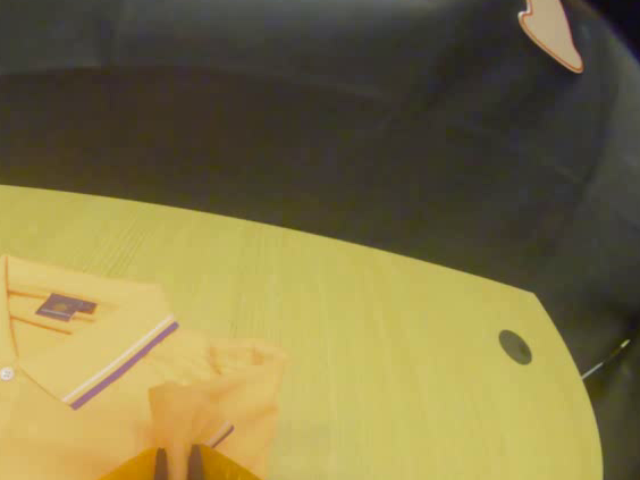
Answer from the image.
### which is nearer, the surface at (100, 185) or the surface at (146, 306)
The surface at (146, 306)

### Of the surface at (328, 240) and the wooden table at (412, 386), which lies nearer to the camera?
The wooden table at (412, 386)

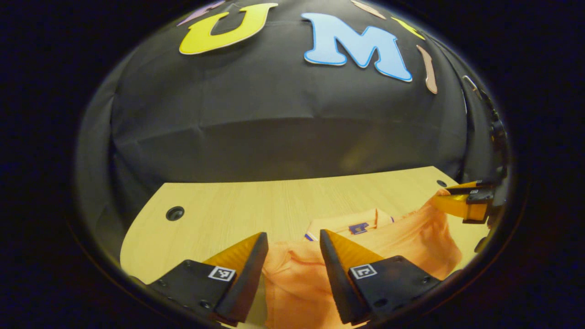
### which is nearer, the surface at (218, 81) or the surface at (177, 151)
The surface at (218, 81)

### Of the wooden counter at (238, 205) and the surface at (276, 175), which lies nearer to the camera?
The wooden counter at (238, 205)

